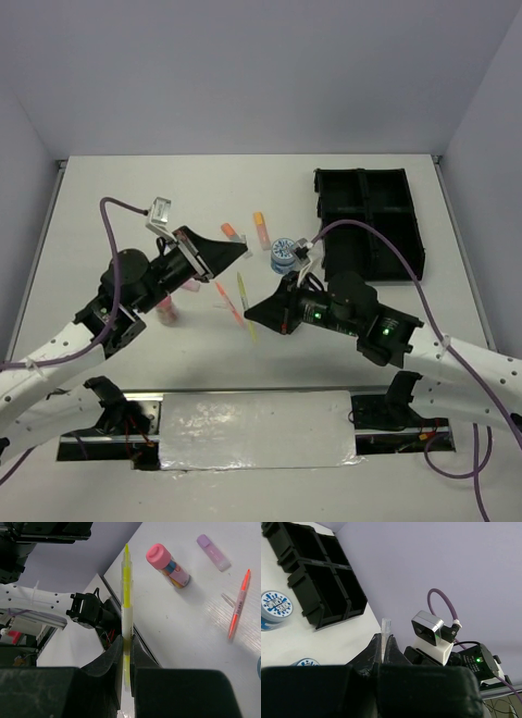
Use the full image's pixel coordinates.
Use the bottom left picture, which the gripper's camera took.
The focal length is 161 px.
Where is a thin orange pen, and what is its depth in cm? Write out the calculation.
Position in the image: (238, 603)
Edge pixels: (229, 640), (249, 569)
Span in the image = √((249 - 229)² + (640 - 569)²) = 74 px
Actual span ≈ 14.0 cm
Depth = focal length × actual span / span in the image = 161 × 14.0 / 74 = 30.5 cm
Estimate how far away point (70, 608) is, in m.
0.412
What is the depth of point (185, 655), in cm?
33.5
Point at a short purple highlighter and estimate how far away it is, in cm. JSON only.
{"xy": [213, 553], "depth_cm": 35.1}
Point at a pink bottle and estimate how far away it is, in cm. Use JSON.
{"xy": [167, 565], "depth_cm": 32.6}
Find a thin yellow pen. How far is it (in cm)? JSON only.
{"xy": [127, 603], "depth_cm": 12.2}
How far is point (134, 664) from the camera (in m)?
0.082
